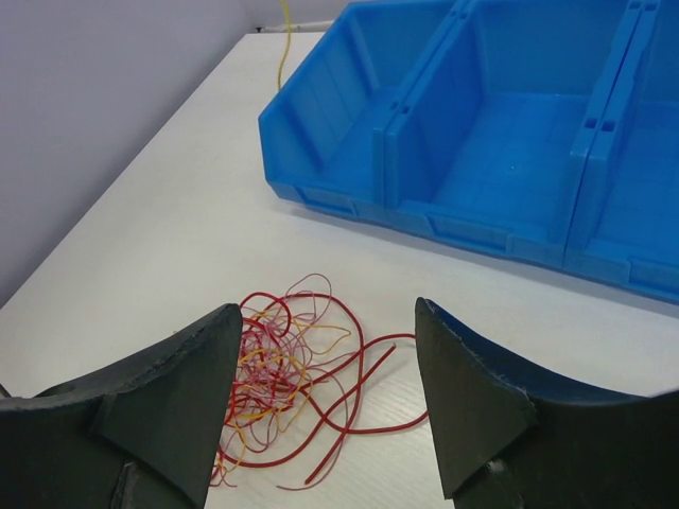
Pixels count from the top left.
[INFO] the blue plastic bin at <486, 145> approach depth from the fingertips: 11.7 inches.
[INFO] sideways alignment to the blue plastic bin at <486, 145>: Right: 6.4 inches.
